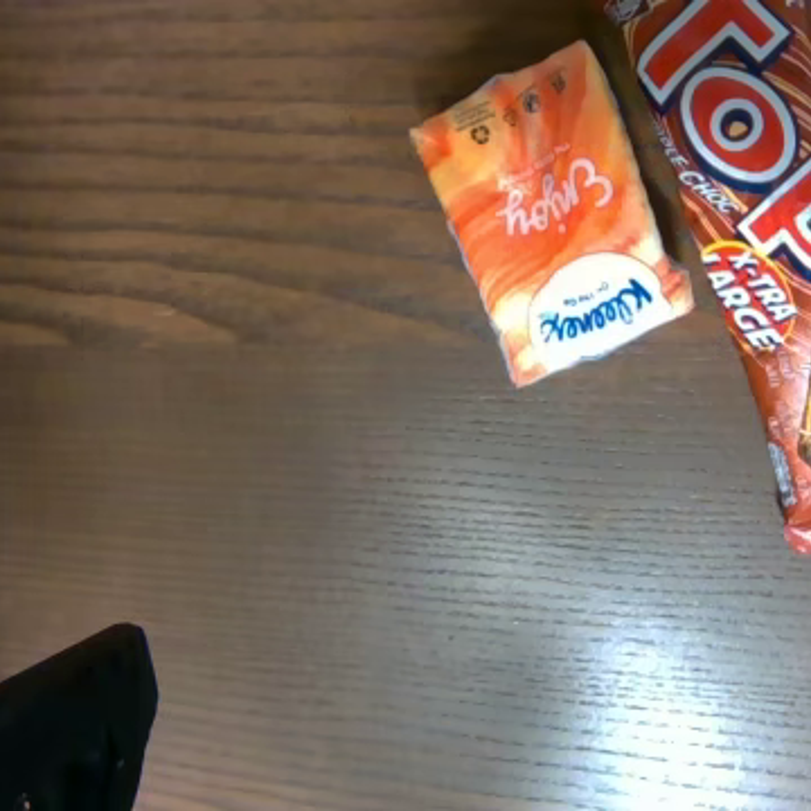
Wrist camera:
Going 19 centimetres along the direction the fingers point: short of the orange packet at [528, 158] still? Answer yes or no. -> No
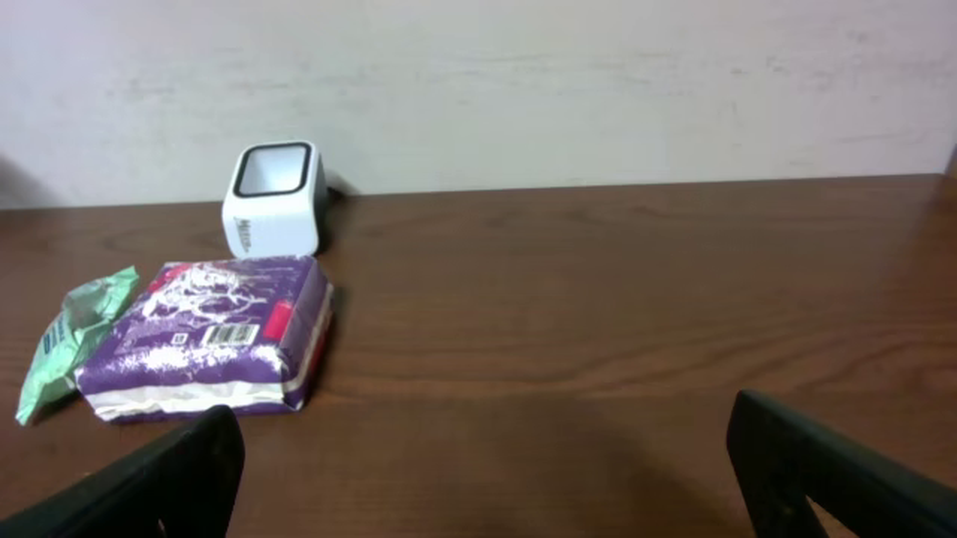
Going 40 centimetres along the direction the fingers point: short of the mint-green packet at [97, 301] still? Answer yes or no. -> No
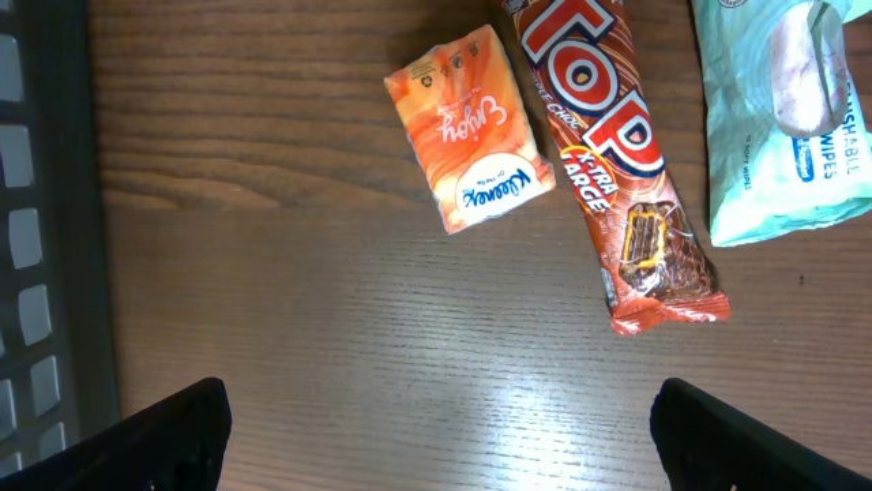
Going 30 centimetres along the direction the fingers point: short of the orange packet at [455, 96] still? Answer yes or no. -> No
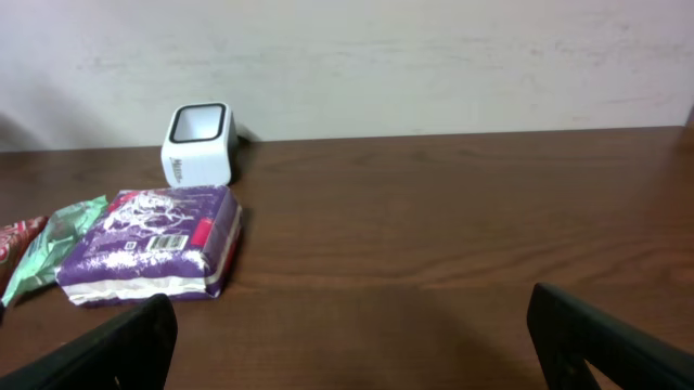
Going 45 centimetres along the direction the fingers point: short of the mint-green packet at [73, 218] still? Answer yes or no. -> No
